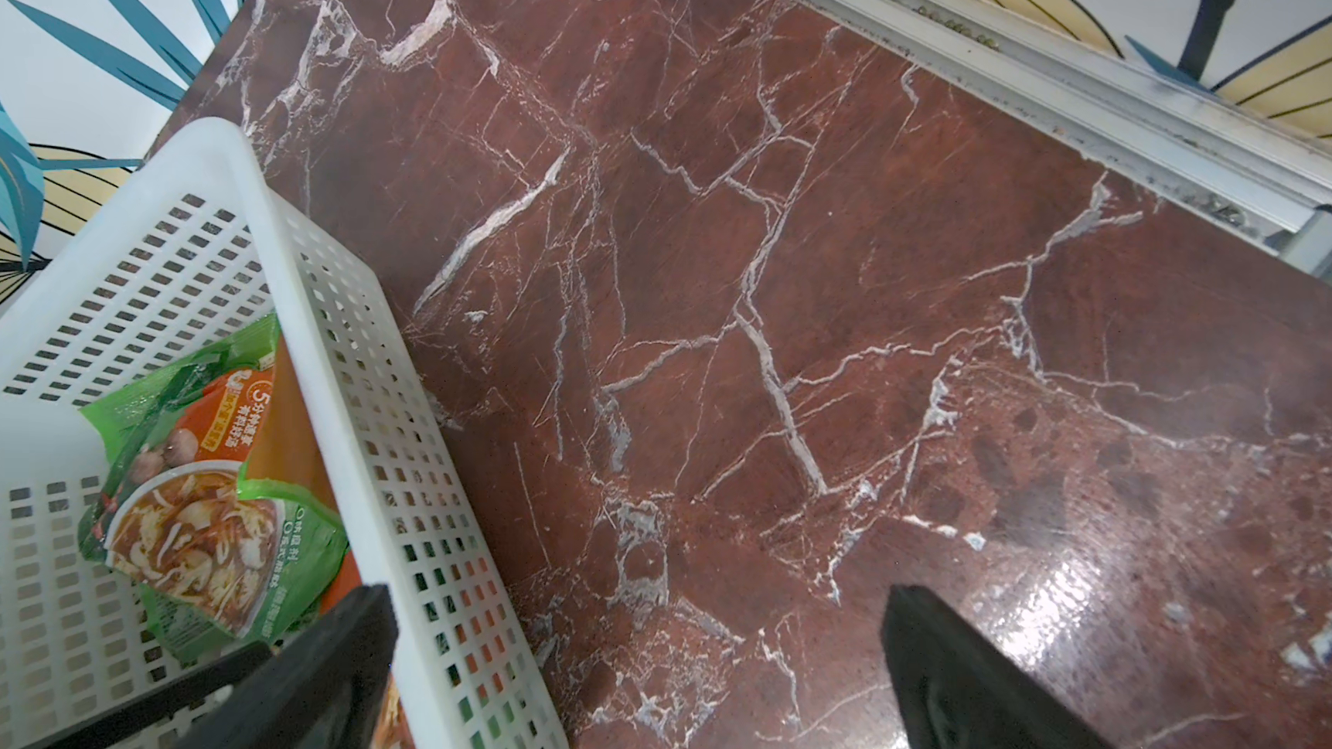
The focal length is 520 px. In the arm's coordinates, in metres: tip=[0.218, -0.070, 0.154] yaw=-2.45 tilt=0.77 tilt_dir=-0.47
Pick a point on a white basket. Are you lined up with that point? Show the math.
White basket: pixel (37, 643)
Going straight down, the gripper lands at: (758, 516)
Gap right in the picture: about -0.350 m
Gap up in the picture: about -0.066 m
Picture right, in the arm's axes = (cos(yaw), sin(yaw)) = (cos(-2.45), sin(-2.45)) = (-0.770, -0.638)
Picture up, in the arm's axes = (-sin(yaw), cos(yaw)) = (0.638, -0.770)
Move = gap right * picture right + gap up * picture up = -0.350 * (-0.770, -0.638) + (-0.066) * (0.638, -0.770) = (0.227, 0.274) m
Target = tip + move = (0.218, -0.070) + (0.227, 0.274) = (0.445, 0.204) m
Distance to move = sqrt(0.227^2 + 0.274^2) = 0.356 m
Lined up (within 0.02 m)? 0.356 >= 0.02, so no
